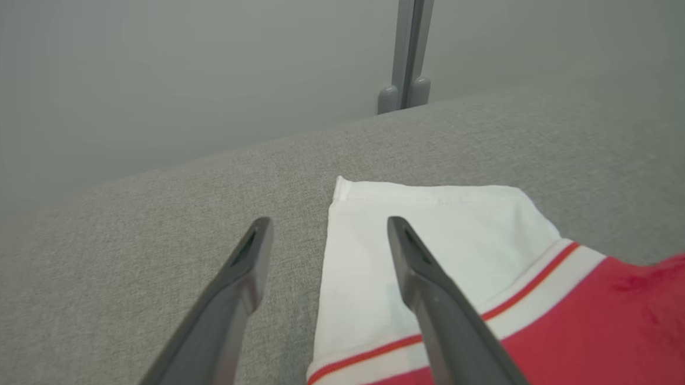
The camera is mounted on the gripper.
Q: Compute the depth of the grey metal post at (410, 46) in camera coordinates. Measure in centimetres. Format: JSON
A: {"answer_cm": 48.9}
Q: Which object lies further away from the lens, pixel (50, 276) or pixel (32, 160)? Format: JSON
A: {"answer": "pixel (32, 160)"}
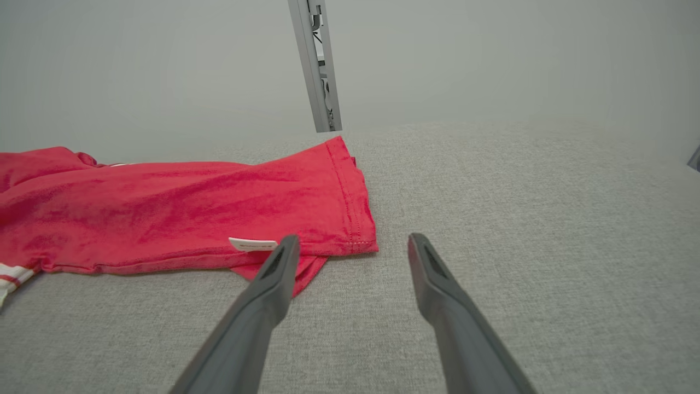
Q: Compute the depth of the small white tag at (253, 244) in camera coordinates. Measure in centimetres. Format: JSON
A: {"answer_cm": 16.6}
Q: Which object lies further away from the lens, pixel (576, 148) or pixel (111, 42)? Format: JSON
A: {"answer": "pixel (111, 42)"}
